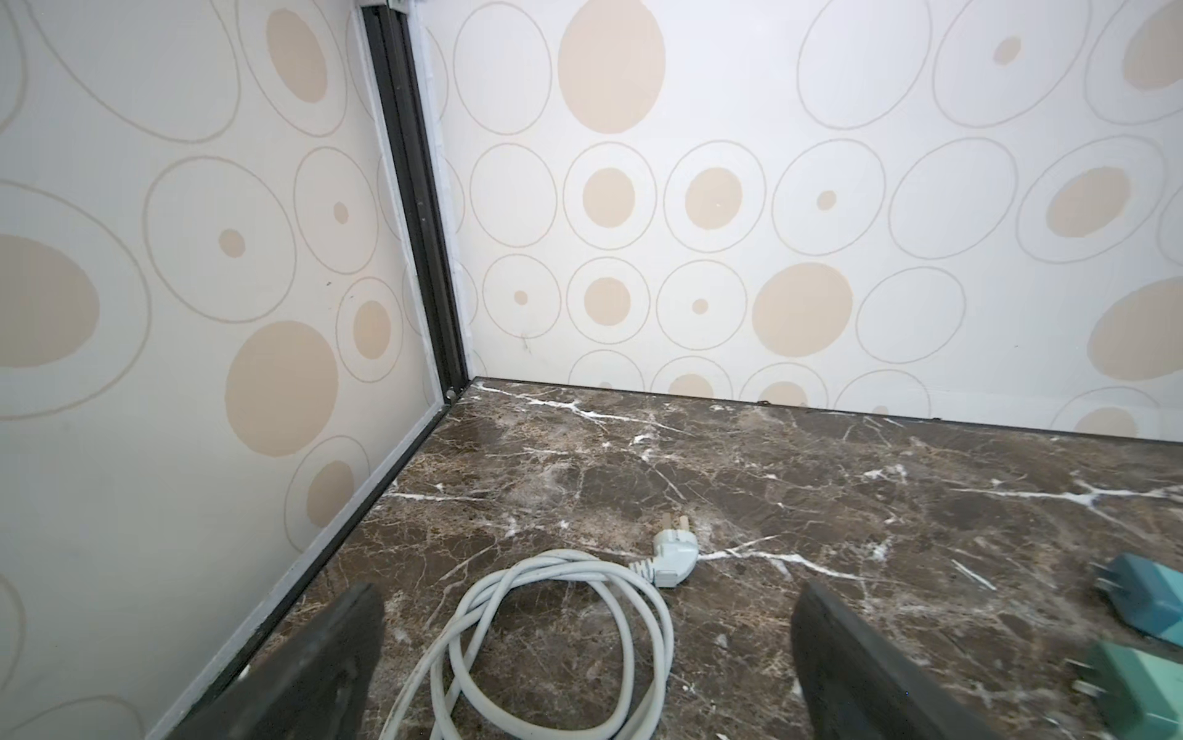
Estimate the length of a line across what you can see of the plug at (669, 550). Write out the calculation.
Actual size ≈ 3.1 cm
Edge pixels: (654, 540), (693, 566)
Size in pixels = √((693 − 654)² + (566 − 540)²) = 47 px
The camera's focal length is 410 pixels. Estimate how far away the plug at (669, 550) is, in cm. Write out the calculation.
Distance = focal length × actual size / size in pixels = 410 × 3.1 / 47 = 27.0 cm
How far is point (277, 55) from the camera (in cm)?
31.7
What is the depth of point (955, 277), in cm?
43.0
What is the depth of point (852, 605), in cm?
28.3
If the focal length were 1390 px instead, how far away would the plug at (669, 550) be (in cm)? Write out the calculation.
Distance = focal length × actual size / size in pixels = 1390 × 3.1 / 47 = 91.7 cm
